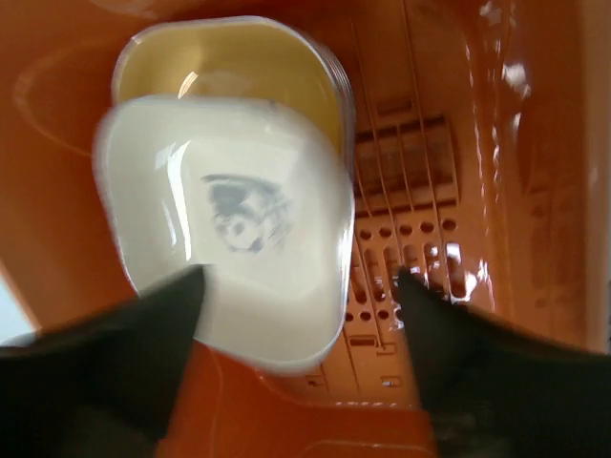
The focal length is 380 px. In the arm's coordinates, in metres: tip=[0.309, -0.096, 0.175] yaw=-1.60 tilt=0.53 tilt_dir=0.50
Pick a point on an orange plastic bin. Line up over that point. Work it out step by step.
Orange plastic bin: pixel (482, 94)
Where the gripper would land: (365, 172)
Offset right in the image ≈ 0.073 m
Offset up in the image ≈ 0.057 m
Image right, in the arm's axes = (cos(yaw), sin(yaw)) = (cos(-1.60), sin(-1.60)) = (-0.029, -1.000)
Image up, in the arm's axes = (-sin(yaw), cos(yaw)) = (1.000, -0.029)
Move = offset right × image right + offset up × image up = 0.073 × (-0.029, -1.000) + 0.057 × (1.000, -0.029) = (0.055, -0.075) m
Goal = tip + move = (0.309, -0.096) + (0.055, -0.075) = (0.364, -0.171) m
Distance to move = √(0.055² + (-0.075)²) = 0.093 m
Already lined up (within 0.02 m)? 0.093 ≥ 0.02, so no
